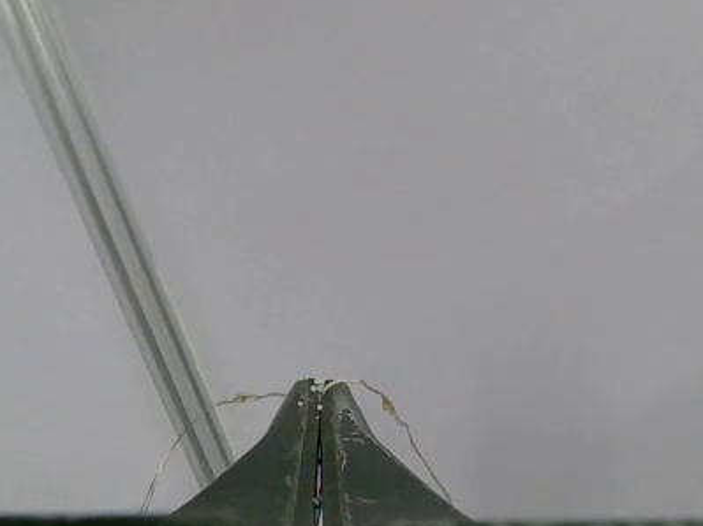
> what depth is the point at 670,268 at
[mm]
I'd say 531 millimetres.
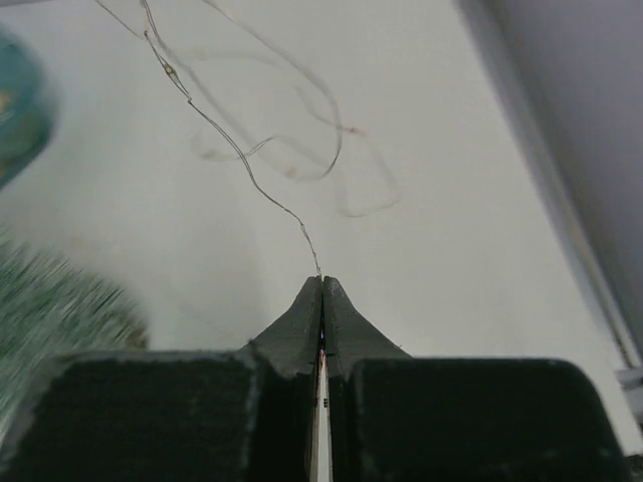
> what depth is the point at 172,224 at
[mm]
I'd say 434 millimetres.
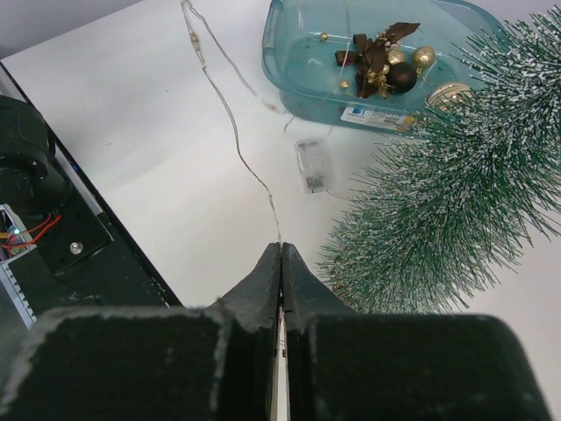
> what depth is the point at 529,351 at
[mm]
I'd say 411 millimetres.
